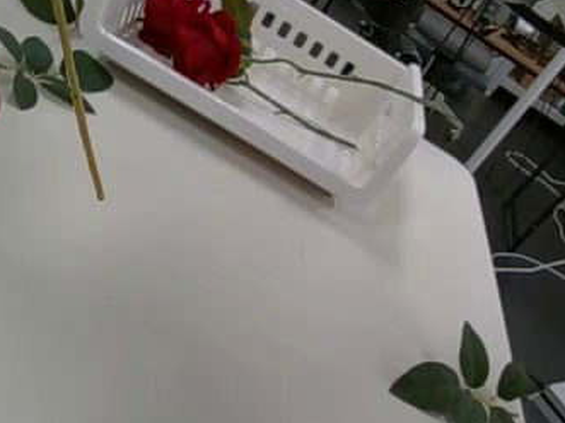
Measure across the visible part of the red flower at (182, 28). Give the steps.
Physical size ≈ 12.6 cm
Edge pixels: (145, 4), (237, 65)
Size in pixels = √((237 - 145)² + (65 - 4)²) = 110 px
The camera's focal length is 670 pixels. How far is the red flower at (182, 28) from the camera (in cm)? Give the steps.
Depth = focal length · physical size / size in pixels = 670 · 12.6 / 110 = 76.7 cm
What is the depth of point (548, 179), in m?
4.366
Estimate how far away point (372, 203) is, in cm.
79.8
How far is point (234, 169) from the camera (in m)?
0.692
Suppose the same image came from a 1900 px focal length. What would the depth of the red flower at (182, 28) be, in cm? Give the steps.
Depth = focal length · physical size / size in pixels = 1900 · 12.6 / 110 = 217.6 cm
